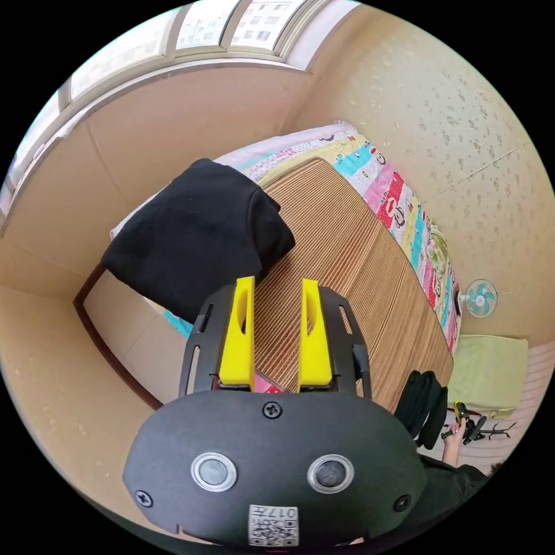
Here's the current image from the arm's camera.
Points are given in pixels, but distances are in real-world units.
Q: Let me check the distance from point column 415, row 240 to point column 316, row 181.
A: Approximately 79.2 cm.
Q: Which is closer to the camera if you compare point column 340, row 222 and point column 415, row 240?
A: It looks like point column 340, row 222 is nearer.
Q: Which is nearer to us in this shot, point column 295, row 296 or point column 399, row 241?
A: Point column 295, row 296, it seems.
Q: More than 40 cm between the camera and point column 316, row 181? Return a boolean.
A: true
Q: How far do you reckon point column 399, row 241 is from point column 383, row 342?
A: Roughly 54.3 cm in a straight line.
Q: dist point column 340, row 222 to point column 317, row 268?
A: It comes to 23.3 cm.
Q: How far from the camera would you say point column 383, row 342 is?
A: Point column 383, row 342 sits about 57.4 cm away.
Q: How far away does point column 317, row 268 sit from the point where this was shot?
A: About 51.5 cm from the camera.
